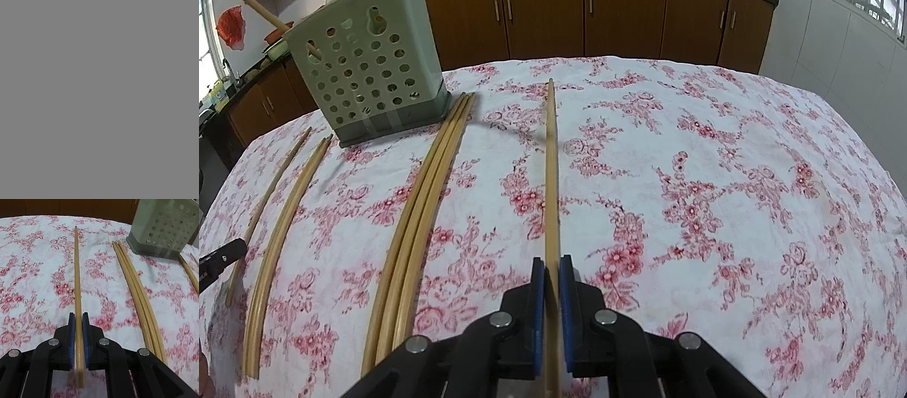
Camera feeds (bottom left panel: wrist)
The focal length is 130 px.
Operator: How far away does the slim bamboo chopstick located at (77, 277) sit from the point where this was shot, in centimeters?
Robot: That's 15.3 centimeters.
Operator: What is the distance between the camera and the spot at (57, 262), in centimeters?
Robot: Its depth is about 16.8 centimeters.
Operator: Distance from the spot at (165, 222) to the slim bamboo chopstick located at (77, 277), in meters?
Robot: 0.172 meters or so.
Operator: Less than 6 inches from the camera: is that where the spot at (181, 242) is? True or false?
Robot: false
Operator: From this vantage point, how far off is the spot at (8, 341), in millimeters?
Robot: 98 millimeters or so.
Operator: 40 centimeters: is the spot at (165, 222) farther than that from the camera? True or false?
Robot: false
